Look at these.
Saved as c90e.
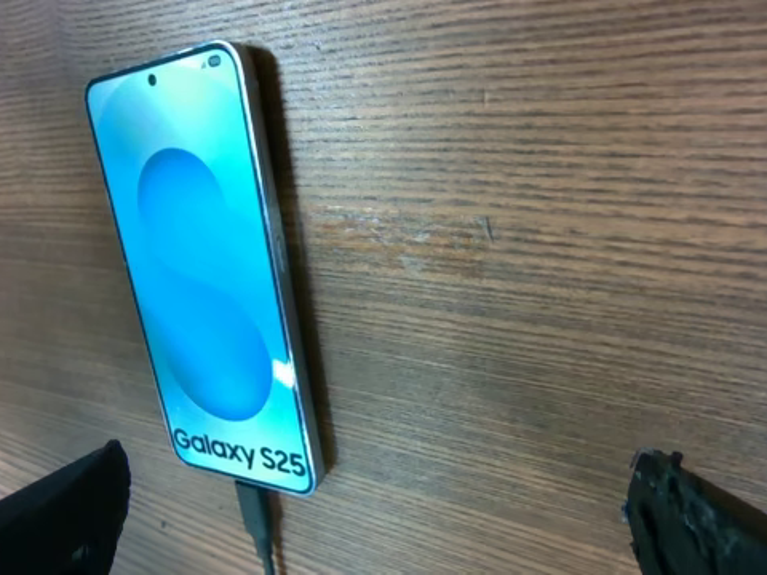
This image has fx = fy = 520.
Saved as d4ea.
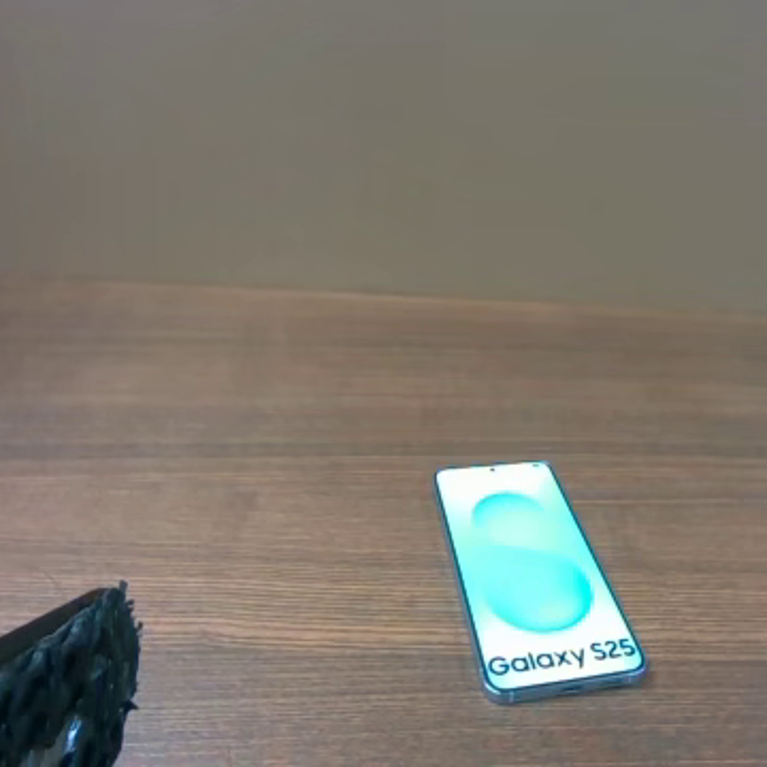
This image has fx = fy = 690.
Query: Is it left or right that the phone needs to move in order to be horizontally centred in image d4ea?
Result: Left.
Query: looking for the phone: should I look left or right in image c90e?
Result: Left.
